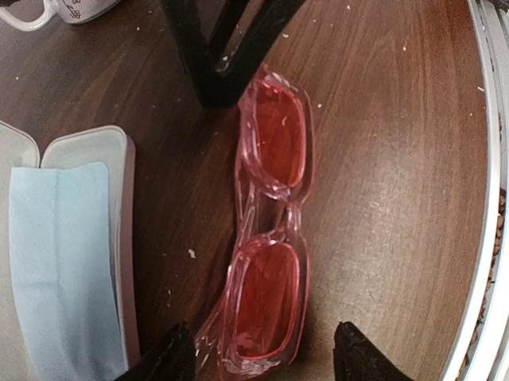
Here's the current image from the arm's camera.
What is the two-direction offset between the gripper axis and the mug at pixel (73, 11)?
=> About 0.172 m to the left and 0.175 m up.
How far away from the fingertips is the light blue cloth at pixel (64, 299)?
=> Something like 0.112 m.
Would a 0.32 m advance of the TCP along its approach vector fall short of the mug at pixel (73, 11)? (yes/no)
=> No.
